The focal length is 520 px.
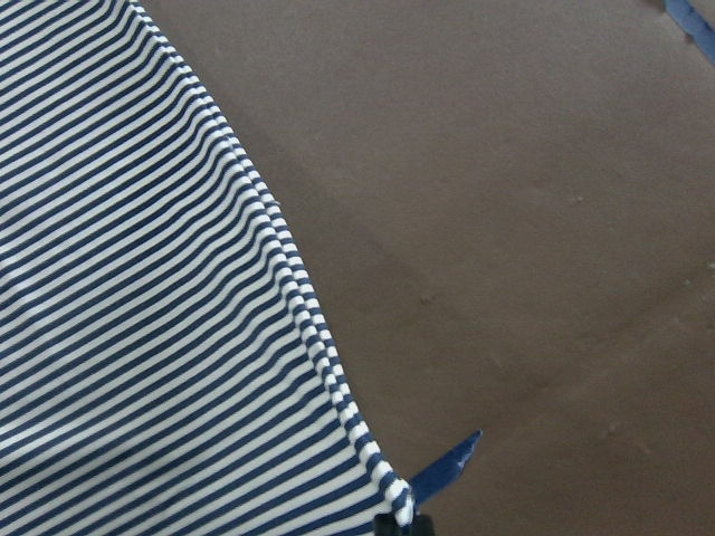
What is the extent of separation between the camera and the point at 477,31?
227 millimetres

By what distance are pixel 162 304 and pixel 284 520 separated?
9.6 cm

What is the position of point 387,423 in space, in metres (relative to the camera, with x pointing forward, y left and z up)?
(0.203, -0.011, -0.062)

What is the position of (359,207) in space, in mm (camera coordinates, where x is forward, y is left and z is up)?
(217, 0, 25)

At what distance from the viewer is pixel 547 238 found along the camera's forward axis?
211 millimetres

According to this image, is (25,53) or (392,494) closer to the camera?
(392,494)

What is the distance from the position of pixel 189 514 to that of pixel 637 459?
168 millimetres

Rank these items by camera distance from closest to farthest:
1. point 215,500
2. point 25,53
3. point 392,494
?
point 392,494, point 215,500, point 25,53

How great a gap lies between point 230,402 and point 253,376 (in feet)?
0.042

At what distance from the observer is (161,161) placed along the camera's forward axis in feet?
0.728

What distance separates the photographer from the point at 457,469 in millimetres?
198

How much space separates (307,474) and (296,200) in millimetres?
108

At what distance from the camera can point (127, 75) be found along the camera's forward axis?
231mm

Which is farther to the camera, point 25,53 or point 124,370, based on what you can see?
point 25,53

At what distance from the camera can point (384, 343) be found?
208 mm

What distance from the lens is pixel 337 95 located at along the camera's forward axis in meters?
0.226

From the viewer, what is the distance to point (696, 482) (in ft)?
0.634

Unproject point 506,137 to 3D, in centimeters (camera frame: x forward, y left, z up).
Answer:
(21.9, -6.3, 5.4)

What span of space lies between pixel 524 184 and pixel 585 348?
0.071m

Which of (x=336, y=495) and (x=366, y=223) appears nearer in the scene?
(x=336, y=495)

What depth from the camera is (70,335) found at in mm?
211

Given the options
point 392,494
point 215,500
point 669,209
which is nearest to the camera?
point 392,494

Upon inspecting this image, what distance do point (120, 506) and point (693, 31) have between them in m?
0.304
